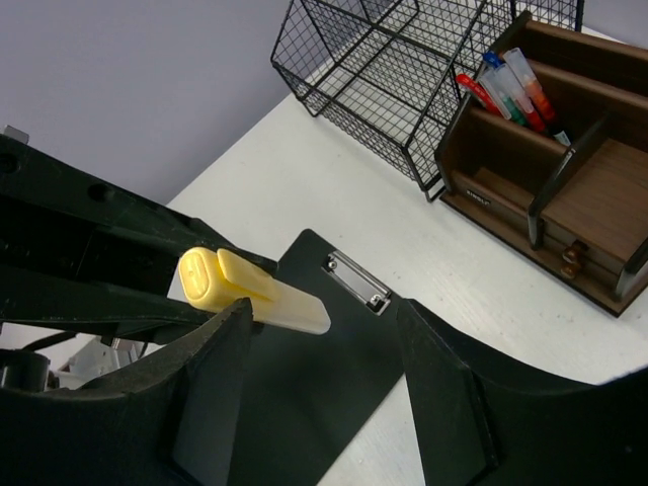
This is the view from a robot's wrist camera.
> Point to a highlighter, then give the depth in millimetres. It may not be in the frame, in which case answer skip.
x=249, y=289, 152 mm
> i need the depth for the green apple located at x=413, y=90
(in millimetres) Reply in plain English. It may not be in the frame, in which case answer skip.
skip
> Give me the range from the camera to pixel x=205, y=209. (in millimetres) Reply in plain English.
Roughly 624 mm from the viewpoint.
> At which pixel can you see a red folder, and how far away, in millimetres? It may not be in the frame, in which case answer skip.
skip
